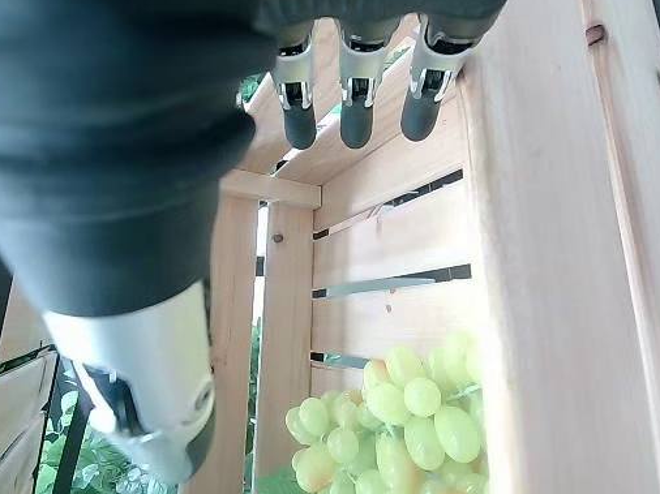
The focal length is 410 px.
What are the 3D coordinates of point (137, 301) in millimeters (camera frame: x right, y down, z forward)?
(-30, 9, 62)

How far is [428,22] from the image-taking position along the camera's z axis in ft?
0.367

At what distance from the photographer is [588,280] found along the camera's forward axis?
0.462 feet

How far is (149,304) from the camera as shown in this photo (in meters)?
0.064

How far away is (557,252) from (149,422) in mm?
125

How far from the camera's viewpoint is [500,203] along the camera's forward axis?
12.5 centimetres

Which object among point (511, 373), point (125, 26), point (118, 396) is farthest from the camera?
point (511, 373)

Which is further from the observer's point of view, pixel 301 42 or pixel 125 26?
pixel 301 42

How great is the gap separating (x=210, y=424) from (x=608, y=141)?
183 millimetres

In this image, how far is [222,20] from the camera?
0.164ft

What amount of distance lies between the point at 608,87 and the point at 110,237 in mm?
210

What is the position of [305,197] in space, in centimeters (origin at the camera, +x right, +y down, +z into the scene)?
(-3.1, -6.2, 51.4)

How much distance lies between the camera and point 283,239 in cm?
50.3

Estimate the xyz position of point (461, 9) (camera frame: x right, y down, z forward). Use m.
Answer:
(0.026, -0.047, 0.084)

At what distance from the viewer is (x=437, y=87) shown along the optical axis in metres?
0.137

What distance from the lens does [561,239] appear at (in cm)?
13.7

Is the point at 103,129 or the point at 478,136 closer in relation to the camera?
the point at 103,129

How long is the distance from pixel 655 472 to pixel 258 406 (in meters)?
0.382

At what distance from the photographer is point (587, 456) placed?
0.124m

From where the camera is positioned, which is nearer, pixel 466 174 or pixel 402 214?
pixel 466 174

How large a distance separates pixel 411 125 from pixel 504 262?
0.069m

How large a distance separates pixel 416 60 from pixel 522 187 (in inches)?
2.02

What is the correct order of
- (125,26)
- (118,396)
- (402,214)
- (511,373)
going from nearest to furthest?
1. (125,26)
2. (118,396)
3. (511,373)
4. (402,214)
